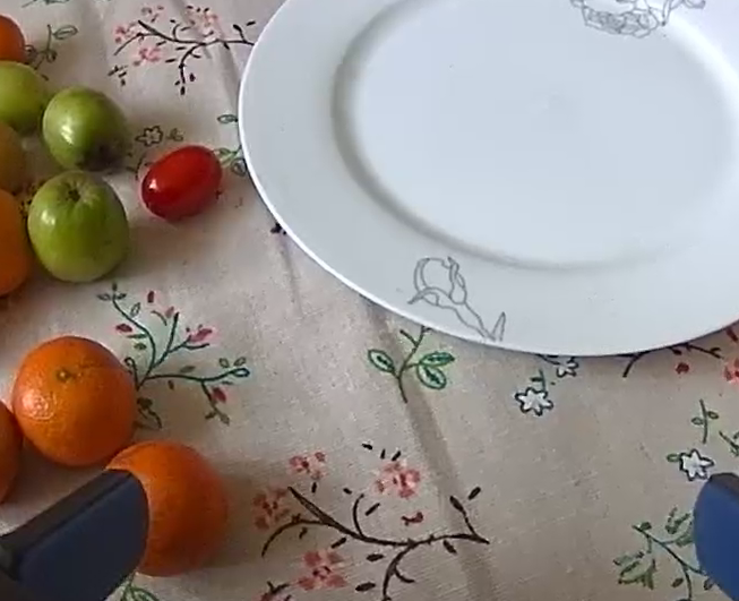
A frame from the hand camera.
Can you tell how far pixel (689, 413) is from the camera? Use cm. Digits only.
22.5
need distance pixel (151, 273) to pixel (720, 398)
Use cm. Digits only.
17.2
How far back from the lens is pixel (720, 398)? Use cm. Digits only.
22.8
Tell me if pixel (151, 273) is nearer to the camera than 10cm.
No
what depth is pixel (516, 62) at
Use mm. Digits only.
295
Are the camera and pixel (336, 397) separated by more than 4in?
Yes
